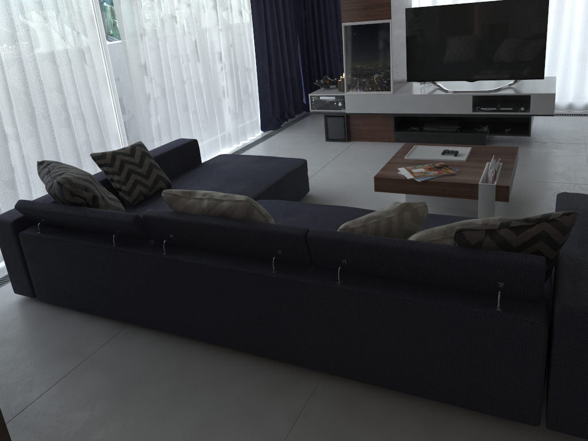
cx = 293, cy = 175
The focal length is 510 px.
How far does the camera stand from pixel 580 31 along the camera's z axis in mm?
5429

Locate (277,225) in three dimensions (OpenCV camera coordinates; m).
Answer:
(-0.06, 0.20, 2.01)

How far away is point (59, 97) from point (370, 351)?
2851mm

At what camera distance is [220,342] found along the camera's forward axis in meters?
2.23

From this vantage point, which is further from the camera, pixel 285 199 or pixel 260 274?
pixel 285 199

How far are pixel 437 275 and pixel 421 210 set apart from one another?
1.06 ft

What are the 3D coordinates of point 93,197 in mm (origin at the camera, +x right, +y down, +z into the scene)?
(-1006, 111, 2549)

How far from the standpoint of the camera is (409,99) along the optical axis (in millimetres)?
4897

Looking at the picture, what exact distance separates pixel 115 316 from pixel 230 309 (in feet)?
2.41

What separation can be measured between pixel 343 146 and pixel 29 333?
3.41 m

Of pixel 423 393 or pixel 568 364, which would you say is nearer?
pixel 568 364

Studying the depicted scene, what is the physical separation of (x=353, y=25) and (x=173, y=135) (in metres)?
2.03

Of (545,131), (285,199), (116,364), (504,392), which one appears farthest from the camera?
(545,131)

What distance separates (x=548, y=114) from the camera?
4.40 metres

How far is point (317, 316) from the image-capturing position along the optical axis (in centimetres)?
194

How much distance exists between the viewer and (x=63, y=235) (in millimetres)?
2551

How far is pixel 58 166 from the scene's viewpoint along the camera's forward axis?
2707 mm

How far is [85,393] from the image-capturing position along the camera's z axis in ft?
6.84

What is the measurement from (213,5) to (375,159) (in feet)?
7.23

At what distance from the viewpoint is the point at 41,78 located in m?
3.46

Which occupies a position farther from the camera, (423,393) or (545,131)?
(545,131)

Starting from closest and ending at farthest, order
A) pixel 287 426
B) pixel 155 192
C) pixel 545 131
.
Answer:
1. pixel 287 426
2. pixel 155 192
3. pixel 545 131

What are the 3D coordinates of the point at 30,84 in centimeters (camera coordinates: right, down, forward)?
(-178, -62, 343)
